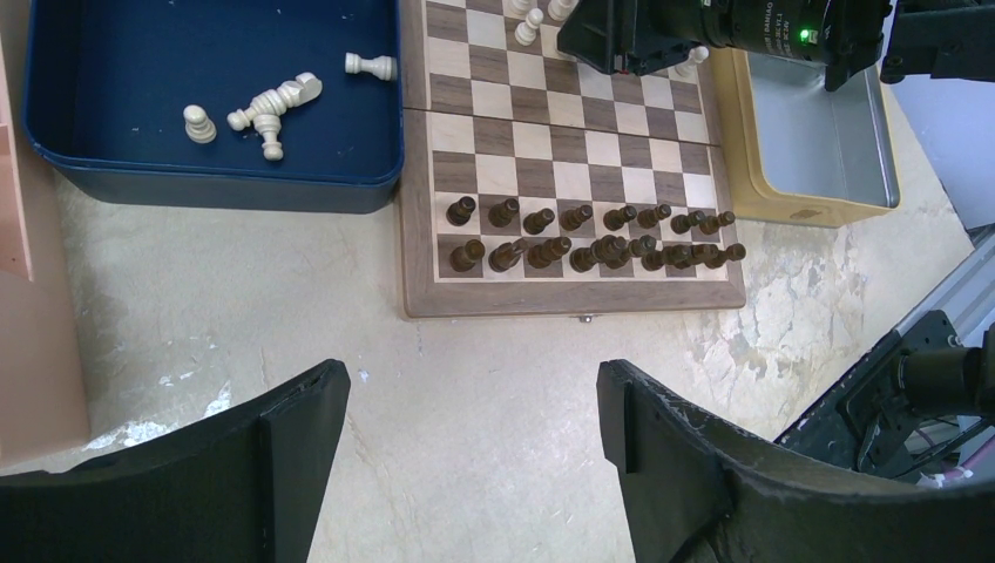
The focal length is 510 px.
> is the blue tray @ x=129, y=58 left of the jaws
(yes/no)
Yes.
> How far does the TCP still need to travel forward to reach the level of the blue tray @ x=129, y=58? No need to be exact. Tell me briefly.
9 in more.
